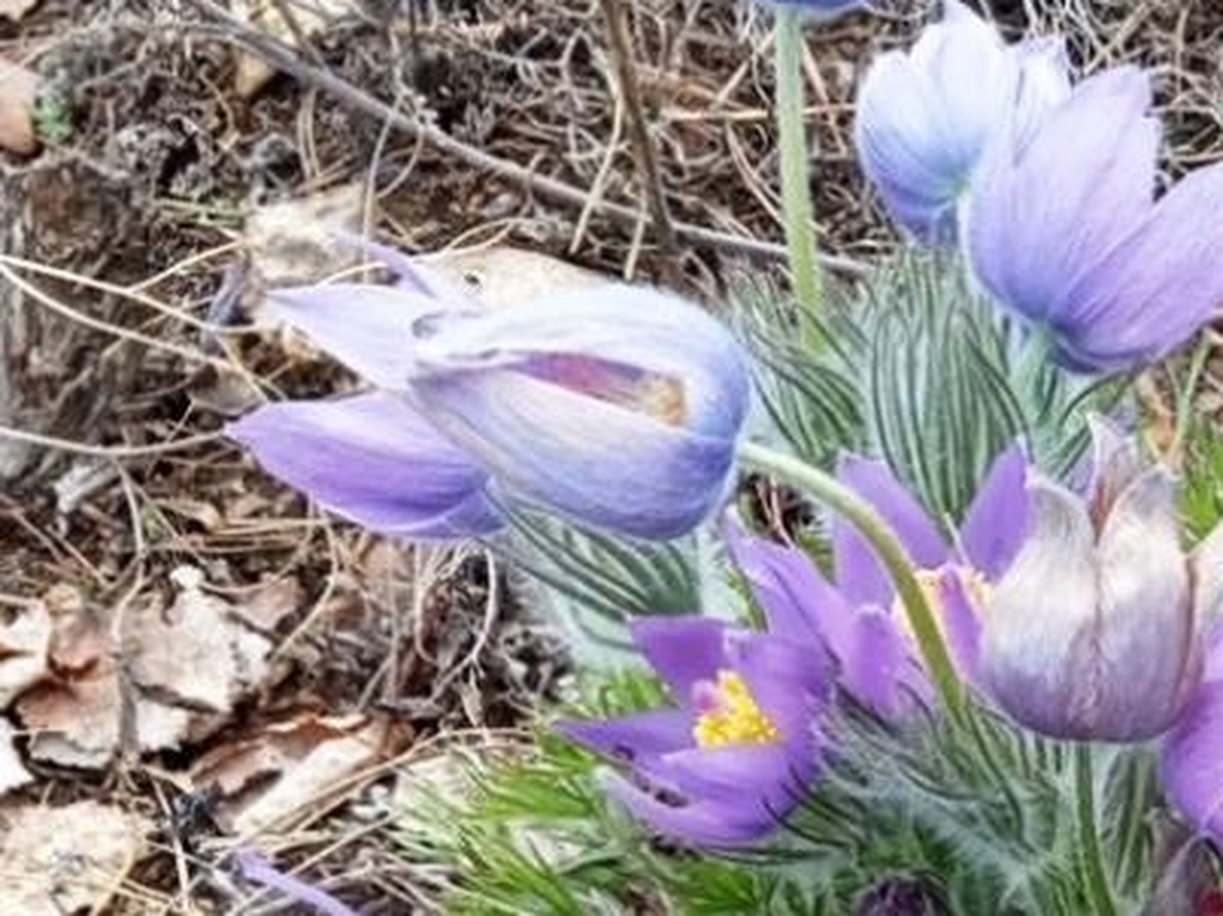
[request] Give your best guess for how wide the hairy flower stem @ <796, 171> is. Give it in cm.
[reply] 0.4cm
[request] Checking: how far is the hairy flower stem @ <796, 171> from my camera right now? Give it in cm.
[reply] 51.9cm
